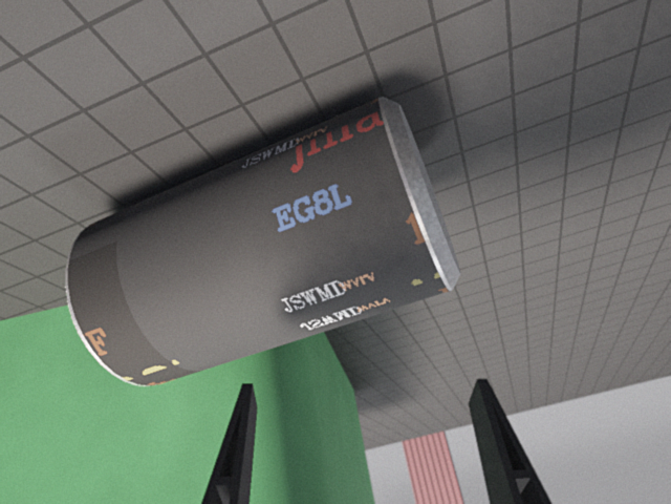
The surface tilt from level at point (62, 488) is 90 degrees.
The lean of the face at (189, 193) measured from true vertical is 18 degrees.
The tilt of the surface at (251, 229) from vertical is 20 degrees.
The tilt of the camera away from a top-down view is 60 degrees.
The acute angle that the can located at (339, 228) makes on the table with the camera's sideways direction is 22 degrees.
